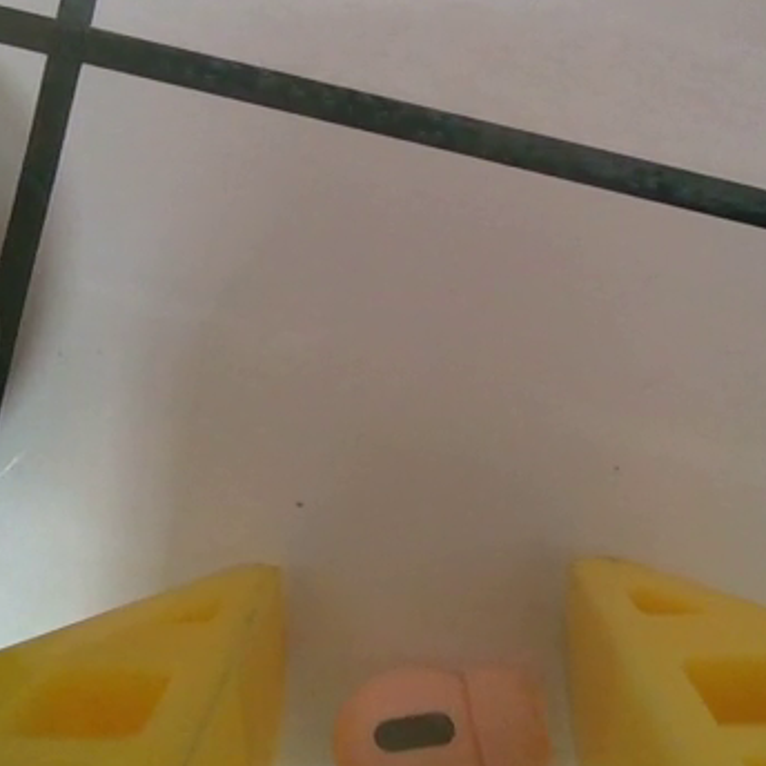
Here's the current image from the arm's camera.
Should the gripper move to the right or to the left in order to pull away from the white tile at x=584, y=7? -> Left.
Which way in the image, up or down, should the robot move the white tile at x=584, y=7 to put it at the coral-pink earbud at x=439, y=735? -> Down.
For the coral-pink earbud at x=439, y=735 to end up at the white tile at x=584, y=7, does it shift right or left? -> Right.
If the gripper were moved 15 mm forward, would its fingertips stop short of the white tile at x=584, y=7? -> Yes.
